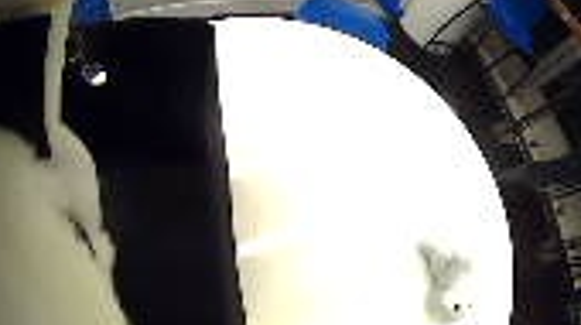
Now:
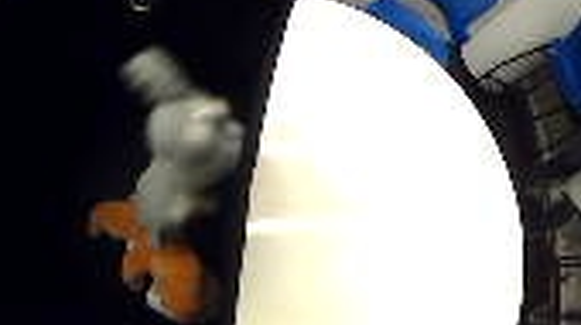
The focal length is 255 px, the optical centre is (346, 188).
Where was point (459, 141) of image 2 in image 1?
[409, 113]
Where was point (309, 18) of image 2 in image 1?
[241, 42]
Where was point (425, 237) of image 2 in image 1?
[398, 207]
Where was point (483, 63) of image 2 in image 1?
[425, 30]
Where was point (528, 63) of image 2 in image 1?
[467, 19]
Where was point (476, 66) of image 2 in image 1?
[420, 35]
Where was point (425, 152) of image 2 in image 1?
[378, 131]
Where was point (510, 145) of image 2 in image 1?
[466, 103]
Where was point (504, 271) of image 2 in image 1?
[483, 218]
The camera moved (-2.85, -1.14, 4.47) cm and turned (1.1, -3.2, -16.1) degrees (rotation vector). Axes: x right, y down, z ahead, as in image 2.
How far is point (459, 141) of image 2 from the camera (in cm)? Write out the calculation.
Match in image 1: (409, 113)
Lens distortion: too large to triangulate
Depth by eye ≈ 55.3 cm
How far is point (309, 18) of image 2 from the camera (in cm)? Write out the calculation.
Match in image 1: (241, 42)
Lens distortion: too large to triangulate
Depth by eye ≈ 47.6 cm
